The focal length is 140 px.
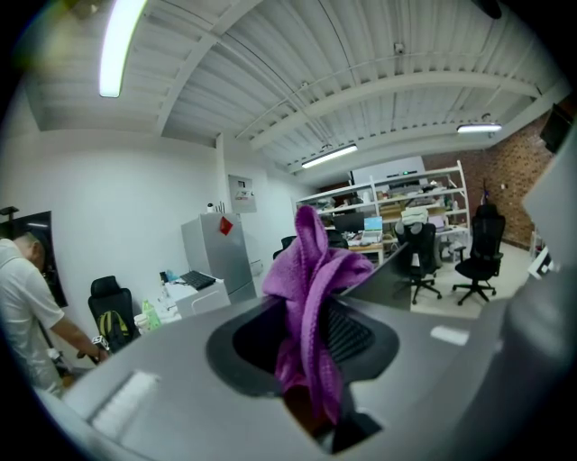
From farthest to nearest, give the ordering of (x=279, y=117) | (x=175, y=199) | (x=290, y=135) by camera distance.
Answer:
(x=290, y=135) → (x=279, y=117) → (x=175, y=199)

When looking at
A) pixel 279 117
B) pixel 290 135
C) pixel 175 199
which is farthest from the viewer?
pixel 290 135

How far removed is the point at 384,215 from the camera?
7.332ft

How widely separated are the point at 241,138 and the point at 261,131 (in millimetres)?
337

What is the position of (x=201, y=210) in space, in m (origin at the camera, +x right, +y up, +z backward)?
(-1.123, 0.231, -1.484)

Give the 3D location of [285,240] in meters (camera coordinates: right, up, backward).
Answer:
(-0.075, -0.120, -1.359)

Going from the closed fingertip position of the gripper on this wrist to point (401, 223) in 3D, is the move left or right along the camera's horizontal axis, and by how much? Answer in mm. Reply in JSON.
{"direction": "right", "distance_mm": 1182}

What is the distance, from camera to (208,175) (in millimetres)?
1582

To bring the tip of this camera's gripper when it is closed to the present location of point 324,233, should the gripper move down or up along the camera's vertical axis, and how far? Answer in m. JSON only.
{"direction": "up", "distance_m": 0.050}

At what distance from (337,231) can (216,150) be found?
199.2 centimetres

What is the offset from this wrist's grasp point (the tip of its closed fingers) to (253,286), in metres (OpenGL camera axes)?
(-0.445, -0.597, -1.314)

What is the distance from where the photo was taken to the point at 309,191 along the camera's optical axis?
3.91 m

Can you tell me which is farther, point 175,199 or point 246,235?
point 246,235

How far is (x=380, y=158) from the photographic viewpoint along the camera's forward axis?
92.60 inches

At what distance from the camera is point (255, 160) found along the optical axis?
2.07 m

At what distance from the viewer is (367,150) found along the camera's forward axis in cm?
242.9

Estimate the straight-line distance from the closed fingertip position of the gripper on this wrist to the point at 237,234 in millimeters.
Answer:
1355

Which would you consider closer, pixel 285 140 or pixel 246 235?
pixel 246 235

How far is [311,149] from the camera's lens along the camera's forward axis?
2582mm

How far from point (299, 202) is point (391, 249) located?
7.265ft

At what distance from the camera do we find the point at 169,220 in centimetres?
116.4

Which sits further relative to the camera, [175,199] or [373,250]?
[373,250]

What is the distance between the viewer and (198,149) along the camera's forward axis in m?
1.46

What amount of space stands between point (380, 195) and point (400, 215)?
0.53m

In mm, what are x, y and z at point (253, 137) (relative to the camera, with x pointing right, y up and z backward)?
(-631, 1489, -1913)

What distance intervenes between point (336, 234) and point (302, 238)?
1.44 meters

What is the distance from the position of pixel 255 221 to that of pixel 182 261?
1103 mm
